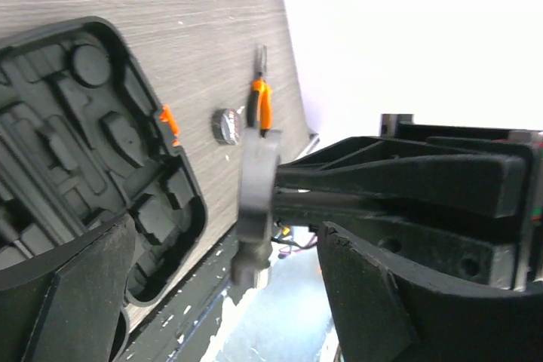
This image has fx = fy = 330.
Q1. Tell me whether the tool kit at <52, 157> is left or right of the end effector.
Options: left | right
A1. left

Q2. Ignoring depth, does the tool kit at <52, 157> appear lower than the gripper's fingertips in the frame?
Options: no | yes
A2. no

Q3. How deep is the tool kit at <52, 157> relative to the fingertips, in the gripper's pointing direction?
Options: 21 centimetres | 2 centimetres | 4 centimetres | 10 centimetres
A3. 10 centimetres

